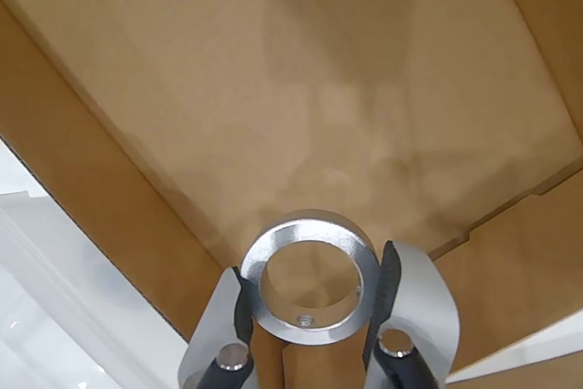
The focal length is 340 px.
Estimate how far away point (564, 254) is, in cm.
15.0
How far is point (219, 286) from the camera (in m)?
0.11
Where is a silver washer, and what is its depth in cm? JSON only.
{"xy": [314, 225], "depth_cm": 11.4}
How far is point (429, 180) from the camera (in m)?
0.18
